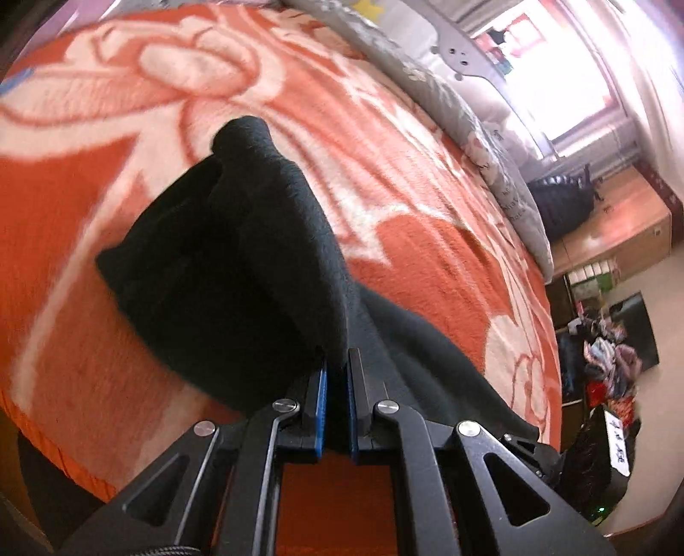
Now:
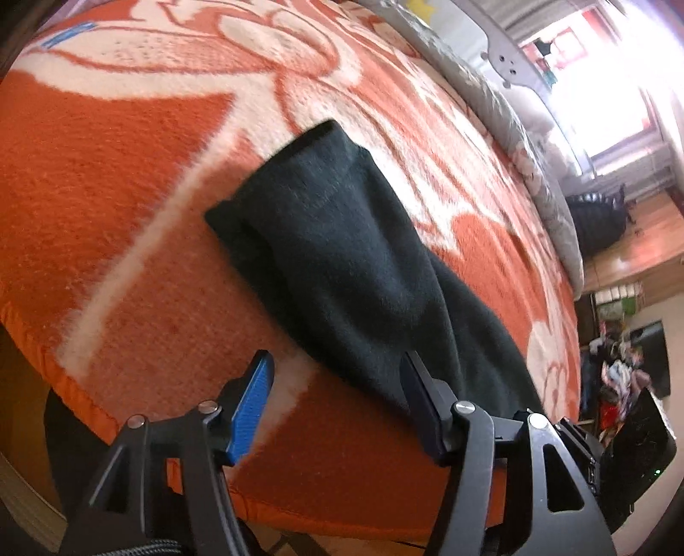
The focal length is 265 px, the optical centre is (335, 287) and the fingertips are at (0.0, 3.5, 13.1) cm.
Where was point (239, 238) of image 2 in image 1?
[125, 281]
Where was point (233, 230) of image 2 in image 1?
[120, 275]
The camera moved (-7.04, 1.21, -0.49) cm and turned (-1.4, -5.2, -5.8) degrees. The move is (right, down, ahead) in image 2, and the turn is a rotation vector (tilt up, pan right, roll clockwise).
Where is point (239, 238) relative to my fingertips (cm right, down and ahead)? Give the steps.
Match in image 1: (125, 281)
Lens distortion: too large to triangulate
Depth ≈ 14.8 cm
Right of the camera ≈ -5.7 cm
Down from the camera ≈ -3.0 cm
Offset = (right, down, depth) − fingertips = (-5.7, -3.0, 14.8) − (0.0, 3.5, 13.1) = (-5.7, -6.5, 1.7) cm
Between the fingers? no
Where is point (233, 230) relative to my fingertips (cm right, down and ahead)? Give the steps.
Match in image 1: (120, 275)
Lens distortion: too large to triangulate
Depth ≈ 14.7 cm
Right of the camera ≈ -6.1 cm
Down from the camera ≈ -3.4 cm
Offset = (right, down, depth) − fingertips = (-6.1, -3.4, 14.7) − (0.0, 3.5, 13.1) = (-6.1, -6.9, 1.6) cm
Between the fingers? no
